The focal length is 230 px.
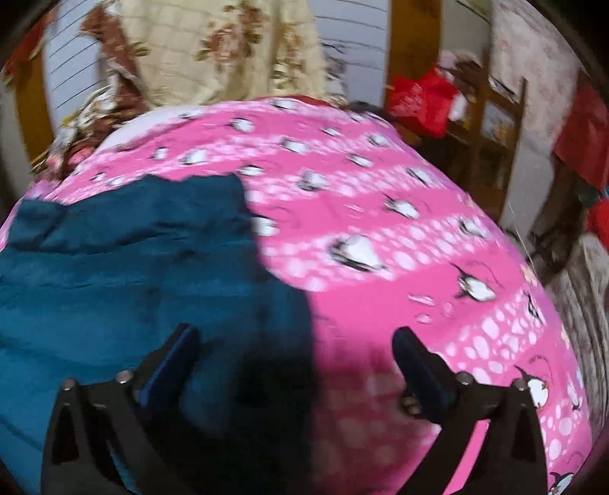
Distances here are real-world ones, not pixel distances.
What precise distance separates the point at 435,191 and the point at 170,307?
353 millimetres

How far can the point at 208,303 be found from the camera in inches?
5.02

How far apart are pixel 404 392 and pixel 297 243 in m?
0.155

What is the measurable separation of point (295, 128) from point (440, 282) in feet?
1.268

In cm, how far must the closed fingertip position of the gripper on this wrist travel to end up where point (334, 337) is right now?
3.9

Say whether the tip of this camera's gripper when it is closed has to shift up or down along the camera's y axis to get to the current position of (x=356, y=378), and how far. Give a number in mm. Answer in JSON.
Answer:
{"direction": "down", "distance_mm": 38}

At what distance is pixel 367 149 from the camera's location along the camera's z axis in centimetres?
38.2

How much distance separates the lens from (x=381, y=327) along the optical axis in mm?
154

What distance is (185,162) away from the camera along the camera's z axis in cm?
36.4

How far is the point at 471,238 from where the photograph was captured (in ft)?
0.711

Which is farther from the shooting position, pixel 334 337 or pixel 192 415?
pixel 334 337

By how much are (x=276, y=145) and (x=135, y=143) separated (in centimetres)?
34.1

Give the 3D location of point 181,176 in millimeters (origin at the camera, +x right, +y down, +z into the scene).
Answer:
(-186, -140, 335)

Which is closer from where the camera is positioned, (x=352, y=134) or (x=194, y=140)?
(x=194, y=140)

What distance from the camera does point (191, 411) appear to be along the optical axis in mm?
83

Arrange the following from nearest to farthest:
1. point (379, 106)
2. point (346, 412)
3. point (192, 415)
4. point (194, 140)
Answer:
point (192, 415) < point (346, 412) < point (194, 140) < point (379, 106)

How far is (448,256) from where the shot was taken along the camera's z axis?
197mm

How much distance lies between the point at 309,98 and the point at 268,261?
49.8 centimetres

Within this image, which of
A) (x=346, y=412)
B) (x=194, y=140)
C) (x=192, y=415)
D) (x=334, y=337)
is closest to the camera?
(x=192, y=415)

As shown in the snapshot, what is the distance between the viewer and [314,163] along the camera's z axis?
1.099 ft

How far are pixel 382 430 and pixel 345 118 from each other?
564mm

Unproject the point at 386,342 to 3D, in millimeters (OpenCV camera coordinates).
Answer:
(64, 56, 146)

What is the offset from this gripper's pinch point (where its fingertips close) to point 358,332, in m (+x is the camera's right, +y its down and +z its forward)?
(0.044, 0.014, 0.024)

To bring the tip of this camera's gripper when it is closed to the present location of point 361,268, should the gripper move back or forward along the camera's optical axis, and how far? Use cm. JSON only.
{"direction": "forward", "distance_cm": 6.3}

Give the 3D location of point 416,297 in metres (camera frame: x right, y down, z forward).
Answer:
(0.099, 0.029, 0.168)

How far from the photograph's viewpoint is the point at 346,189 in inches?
11.17

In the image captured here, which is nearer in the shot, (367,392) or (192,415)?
(192,415)
